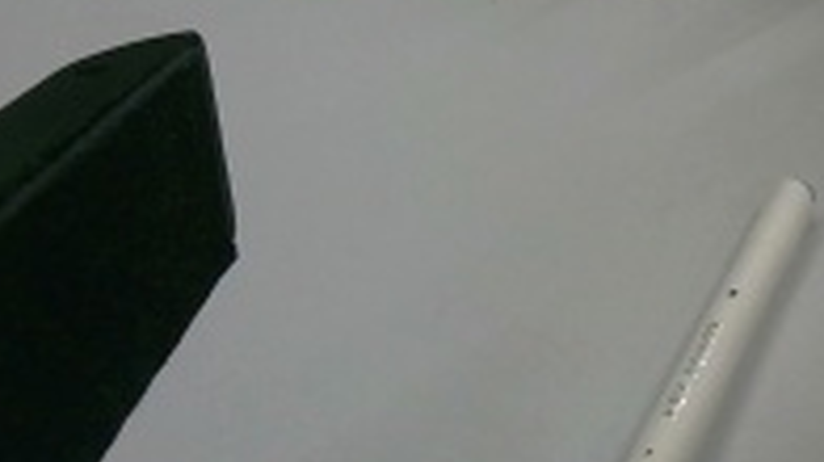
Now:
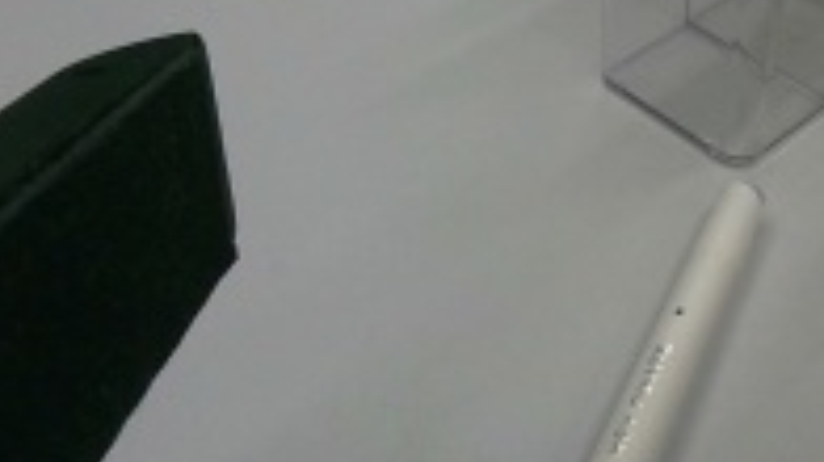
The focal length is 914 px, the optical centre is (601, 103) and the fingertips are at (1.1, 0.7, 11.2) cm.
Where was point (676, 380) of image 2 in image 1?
[728, 354]
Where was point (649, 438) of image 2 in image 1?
[701, 408]
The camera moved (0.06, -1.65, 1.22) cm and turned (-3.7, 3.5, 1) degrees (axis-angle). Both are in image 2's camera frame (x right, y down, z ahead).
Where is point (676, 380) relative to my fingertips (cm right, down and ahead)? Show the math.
Match in image 1: (728, 354)
Lens distortion: small
With the camera's turn undone = (728, 354) rotated by (3.7, -3.5, -1) degrees = (674, 288)
Shift in y = 288 − 380 = -92 px
Pixels from centre = 288 − 103 = 185 px
Depth = (focal length × move down − pixels from centre × move ahead) / shift = (914 × (-1.65) − 185 × 1.22) / (-92) = (-1508.1 − 225.7) / (-92) = -1733.8 / (-92) = 18.8 cm
Right of the camera = (x − centre x) × depth / focal length = (676 − 601) × 18.8 / 914 = 1.5 cm
Down from the camera = (y − centre y) × depth / focal length = (380 − 103) × 18.8 / 914 = 5.7 cm
From the fingertips = (right, down, depth) − fingertips = (1.5, 5.7, 18.8) − (1.1, 0.7, 11.2) = (0.4, 5.0, 7.6) cm
Would the fingertips close on that exact spot? no
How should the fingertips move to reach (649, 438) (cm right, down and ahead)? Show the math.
Match in image 1: (701, 408)
Lens distortion: small
With the camera's turn undone = (701, 408) rotated by (3.7, -3.5, -1) degrees = (648, 341)
Shift in y = 341 − 438 = -97 px
Pixels from centre = 341 − 103 = 238 px
Depth = (focal length × move down − pixels from centre × move ahead) / shift = (914 × (-1.65) − 238 × 1.22) / (-97) = (-1508.1 − 290.36) / (-97) = -1798.46 / (-97) = 18.5 cm
Right of the camera = (x − centre x) × depth / focal length = (649 − 601) × 18.5 / 914 = 1.0 cm
Down from the camera = (y − centre y) × depth / focal length = (438 − 103) × 18.5 / 914 = 6.8 cm
From the fingertips = (right, down, depth) − fingertips = (1.0, 6.8, 18.5) − (1.1, 0.7, 11.2) = (-0.1, 6.1, 7.3) cm
Would the fingertips close on that exact spot? no
